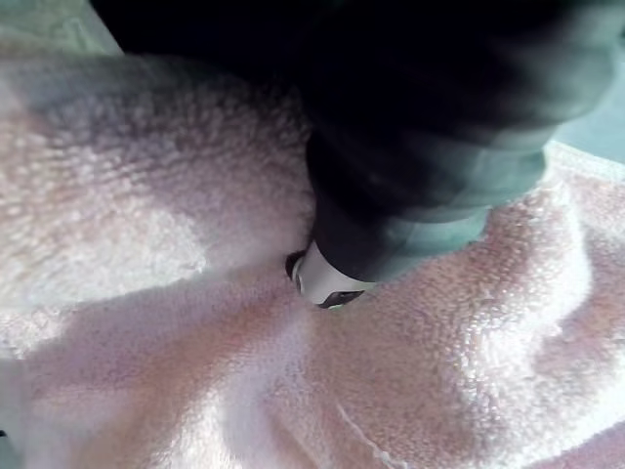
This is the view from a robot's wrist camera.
In camera coordinates, the spot at pixel (91, 280) has a depth of 3.6 inches.
In this image, the depth of the spot at pixel (395, 177) is roughly 2.3 inches.
The range from the camera to the spot at pixel (104, 75) is 3.0 inches.
The 3D distance between the spot at pixel (468, 224) and the spot at pixel (104, 75) comes to 4.0 inches.
The actual distance between the spot at pixel (276, 154) and the spot at pixel (395, 177) is close to 1.6 inches.
The spot at pixel (276, 154) lies at roughly 3.4 inches from the camera.
